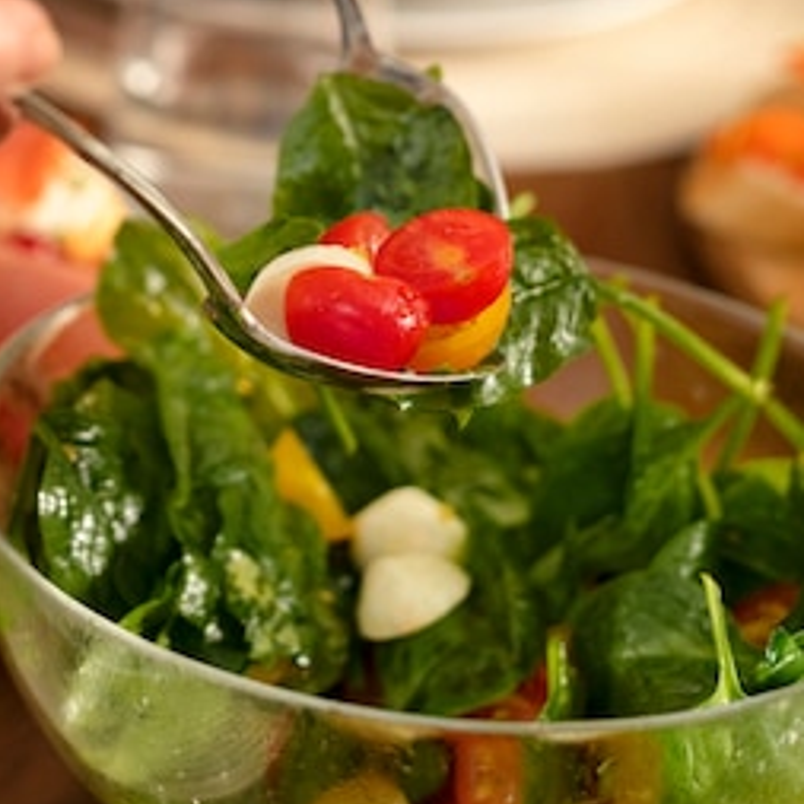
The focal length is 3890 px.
the red cherry tomato at column 354, row 316 major axis length (centimetres): 3.0
the red cherry tomato at column 354, row 316 depth (from camera) (centimetres): 82.2
distance from the red cherry tomato at column 354, row 316 to the drinking glass at column 214, row 68 (centimetres): 34.9
the drinking glass at column 214, row 68 camera depth (centimetres): 116.6
